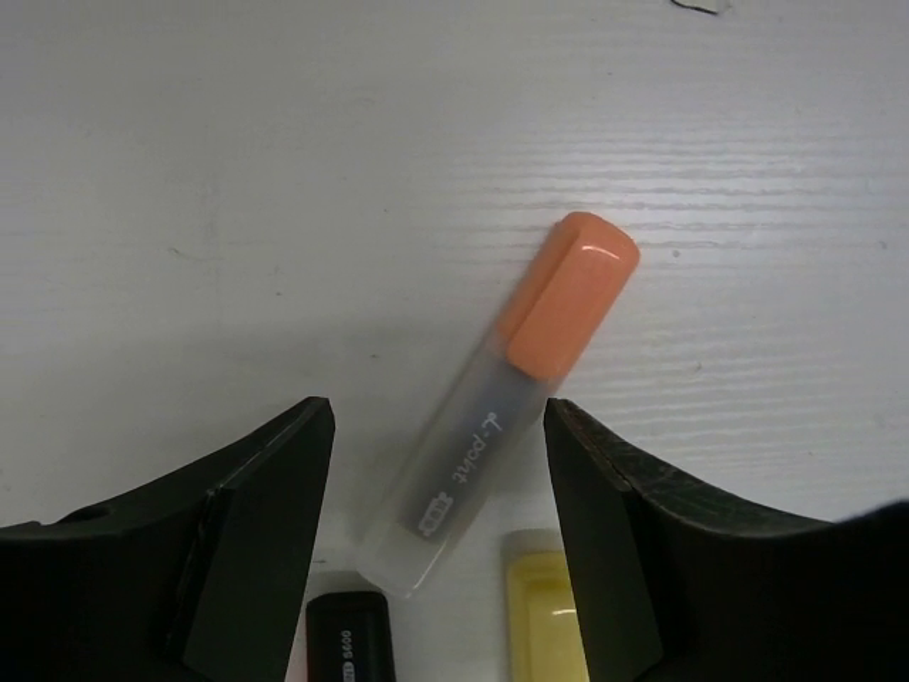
need width of the orange-capped marker located at (575, 277)
(in inches) Digits only. 1.0
Please estimate the real-world length of the orange-capped marker located at (575, 277), taking its longest visible dimension. (in inches) Digits only. 4.8
Straight-line distance, the pastel yellow highlighter located at (547, 650) to the orange-capped marker located at (575, 277)? (in inches) Digits only. 4.0
